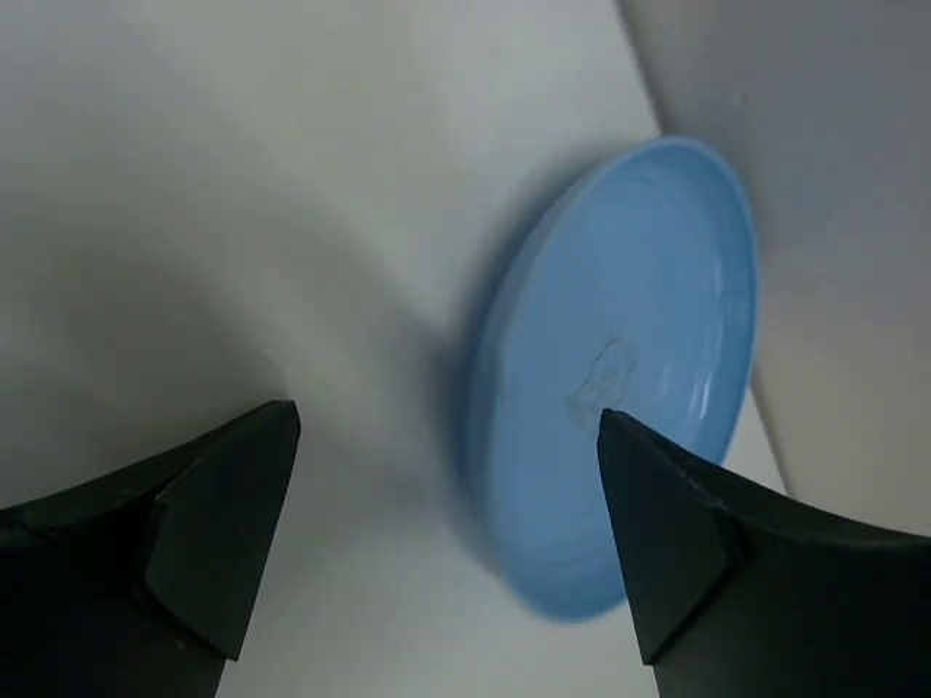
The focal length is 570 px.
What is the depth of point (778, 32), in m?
0.187
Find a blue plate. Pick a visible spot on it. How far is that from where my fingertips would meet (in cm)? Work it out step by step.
Where the fingertips would meet: pixel (442, 418), depth ≈ 14.9 cm
Blue plate: pixel (626, 304), depth ≈ 23.6 cm
Ahead = object depth − fingertip depth = 23.6 − 14.9 = 8.7 cm
Right of the fingertips ≈ 7.2 cm
Down from the fingertips ≈ -3.7 cm
Total distance = √(ahead² + right² + down²) = √(8.7² + 7.2² + (-3.7)²) = 11.9 cm
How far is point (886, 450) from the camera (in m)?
0.355
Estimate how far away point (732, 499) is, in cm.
8.4
